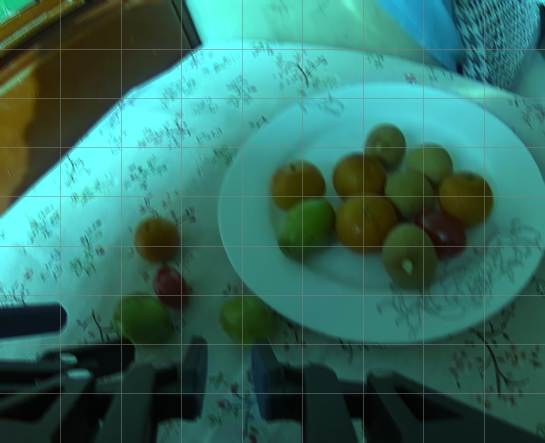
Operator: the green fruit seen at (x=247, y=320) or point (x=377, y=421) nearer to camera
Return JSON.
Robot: {"estimate": "point (x=377, y=421)"}
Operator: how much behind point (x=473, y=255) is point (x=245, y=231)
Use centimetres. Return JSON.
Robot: {"estimate_cm": 4.2}
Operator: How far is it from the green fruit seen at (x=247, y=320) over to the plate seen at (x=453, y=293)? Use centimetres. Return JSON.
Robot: {"estimate_cm": 10.2}
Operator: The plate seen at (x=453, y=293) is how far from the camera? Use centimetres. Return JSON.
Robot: {"estimate_cm": 16.9}
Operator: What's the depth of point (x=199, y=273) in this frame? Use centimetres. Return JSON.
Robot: {"estimate_cm": 22.9}
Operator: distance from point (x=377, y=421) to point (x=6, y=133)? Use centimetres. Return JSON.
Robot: {"estimate_cm": 41.8}
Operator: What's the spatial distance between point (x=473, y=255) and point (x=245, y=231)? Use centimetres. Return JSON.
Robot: {"estimate_cm": 13.1}
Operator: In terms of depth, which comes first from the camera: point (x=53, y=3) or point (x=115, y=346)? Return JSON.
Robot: {"estimate": "point (x=115, y=346)"}
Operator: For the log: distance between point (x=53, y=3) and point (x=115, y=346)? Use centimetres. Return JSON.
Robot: {"estimate_cm": 34.6}
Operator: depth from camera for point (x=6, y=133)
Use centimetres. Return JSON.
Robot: {"estimate_cm": 32.7}
